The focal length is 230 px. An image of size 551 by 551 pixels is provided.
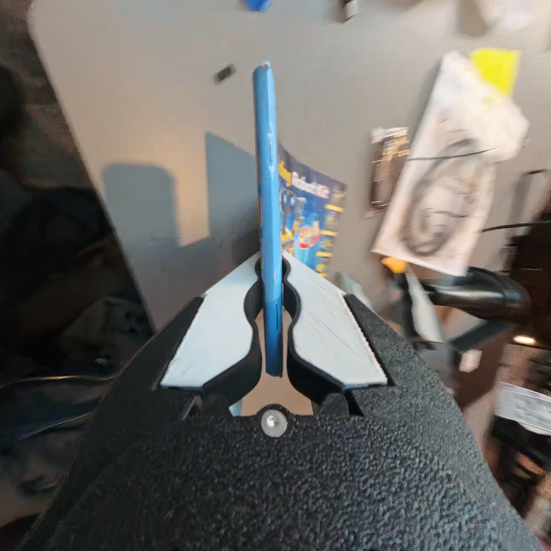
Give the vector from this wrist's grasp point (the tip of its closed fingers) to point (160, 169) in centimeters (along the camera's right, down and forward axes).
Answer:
(-8.8, -6.8, 2.5)

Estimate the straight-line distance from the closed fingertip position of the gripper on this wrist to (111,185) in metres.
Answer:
0.131

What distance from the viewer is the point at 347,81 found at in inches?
8.46

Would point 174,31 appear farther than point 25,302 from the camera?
No

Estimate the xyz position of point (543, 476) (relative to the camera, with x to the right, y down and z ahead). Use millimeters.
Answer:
(1963, 1468, 1690)

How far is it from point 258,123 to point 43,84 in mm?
957

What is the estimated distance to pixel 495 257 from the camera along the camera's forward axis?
0.419 meters

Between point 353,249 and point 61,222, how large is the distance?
1.263 feet

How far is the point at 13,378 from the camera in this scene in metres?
0.384

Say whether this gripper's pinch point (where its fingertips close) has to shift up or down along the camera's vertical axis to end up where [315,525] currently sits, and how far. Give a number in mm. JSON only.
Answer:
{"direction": "down", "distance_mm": 56}

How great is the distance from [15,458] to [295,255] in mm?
478

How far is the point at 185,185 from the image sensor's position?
0.188 m

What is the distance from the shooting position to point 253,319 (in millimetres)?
98

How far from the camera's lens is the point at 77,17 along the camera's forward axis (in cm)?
13.8

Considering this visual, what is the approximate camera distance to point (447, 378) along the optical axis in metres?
0.241

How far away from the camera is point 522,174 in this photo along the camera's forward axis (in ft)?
1.229

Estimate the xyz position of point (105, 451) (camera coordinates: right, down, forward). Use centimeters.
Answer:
(-3.7, 3.8, 5.0)

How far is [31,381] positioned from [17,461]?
0.115 metres

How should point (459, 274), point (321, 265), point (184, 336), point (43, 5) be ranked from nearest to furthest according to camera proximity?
point (184, 336)
point (43, 5)
point (321, 265)
point (459, 274)

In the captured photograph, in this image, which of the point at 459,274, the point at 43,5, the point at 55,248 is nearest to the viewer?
the point at 43,5

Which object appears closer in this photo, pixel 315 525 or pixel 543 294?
pixel 315 525

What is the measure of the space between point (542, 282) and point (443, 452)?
63.4cm

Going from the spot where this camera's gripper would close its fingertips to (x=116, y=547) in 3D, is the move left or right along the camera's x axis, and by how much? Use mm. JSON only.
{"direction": "left", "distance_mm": 25}

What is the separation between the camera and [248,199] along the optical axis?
21.2 cm

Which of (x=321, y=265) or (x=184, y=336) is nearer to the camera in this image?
(x=184, y=336)

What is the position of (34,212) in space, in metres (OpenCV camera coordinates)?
(-0.263, -0.069, 0.252)

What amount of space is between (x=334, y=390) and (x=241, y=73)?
225 mm
